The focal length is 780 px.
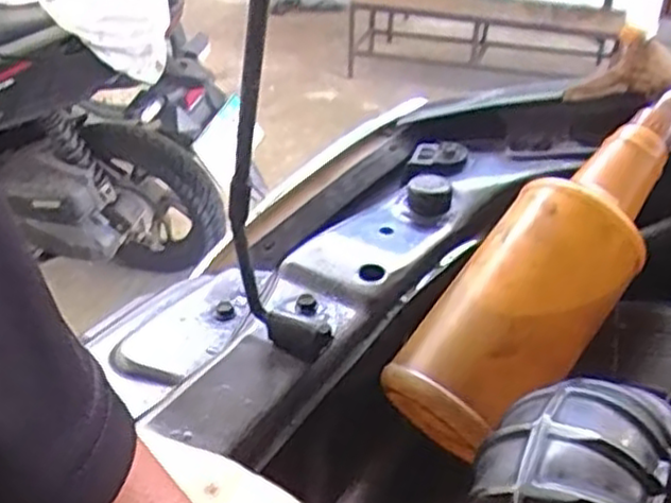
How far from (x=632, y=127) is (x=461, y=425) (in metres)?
0.246

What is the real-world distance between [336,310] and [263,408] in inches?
2.79

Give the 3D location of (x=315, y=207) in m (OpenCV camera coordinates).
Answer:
(-0.014, -0.032, 0.571)

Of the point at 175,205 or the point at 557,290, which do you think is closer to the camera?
the point at 557,290

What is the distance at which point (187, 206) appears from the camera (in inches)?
78.50

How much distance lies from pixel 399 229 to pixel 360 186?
0.288 feet

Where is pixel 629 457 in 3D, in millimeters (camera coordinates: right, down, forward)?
(128, 90, 333)

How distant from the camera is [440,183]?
509 mm

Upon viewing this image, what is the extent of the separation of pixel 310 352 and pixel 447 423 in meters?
0.081

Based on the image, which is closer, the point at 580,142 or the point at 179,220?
the point at 580,142

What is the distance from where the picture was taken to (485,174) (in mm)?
556

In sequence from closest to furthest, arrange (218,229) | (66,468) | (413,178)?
1. (66,468)
2. (413,178)
3. (218,229)

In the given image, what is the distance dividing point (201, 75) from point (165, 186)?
14.27 inches

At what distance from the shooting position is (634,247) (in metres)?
0.438

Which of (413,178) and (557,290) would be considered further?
(413,178)

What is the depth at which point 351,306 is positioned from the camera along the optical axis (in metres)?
0.444

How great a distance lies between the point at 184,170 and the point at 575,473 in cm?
173.2

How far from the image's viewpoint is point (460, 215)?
0.512m

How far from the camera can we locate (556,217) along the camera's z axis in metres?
0.441

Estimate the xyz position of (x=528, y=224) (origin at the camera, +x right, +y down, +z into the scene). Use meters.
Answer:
(0.113, -0.016, 0.448)

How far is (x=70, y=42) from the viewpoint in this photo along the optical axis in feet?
5.596

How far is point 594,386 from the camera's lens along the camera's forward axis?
381 mm

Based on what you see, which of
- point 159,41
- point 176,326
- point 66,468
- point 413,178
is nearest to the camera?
point 66,468
